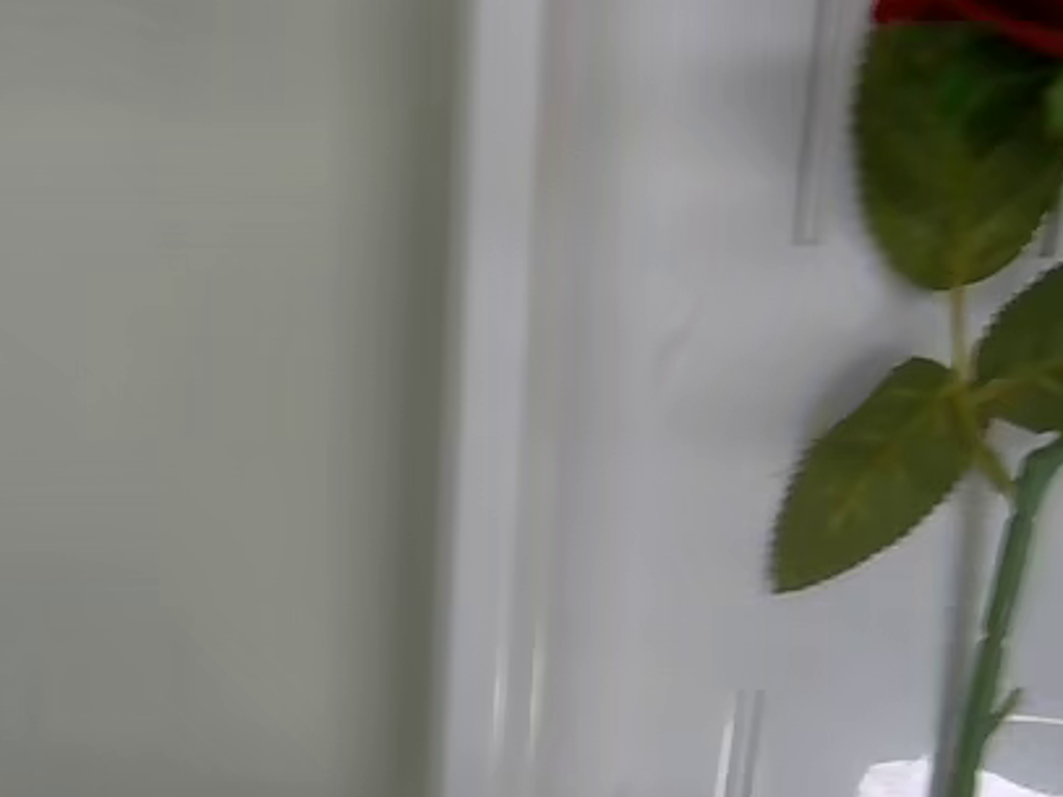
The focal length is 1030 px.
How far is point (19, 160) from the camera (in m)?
0.243
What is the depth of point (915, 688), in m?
0.235
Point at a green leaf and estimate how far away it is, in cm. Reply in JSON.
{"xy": [910, 442], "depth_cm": 21.6}
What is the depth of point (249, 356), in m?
0.247
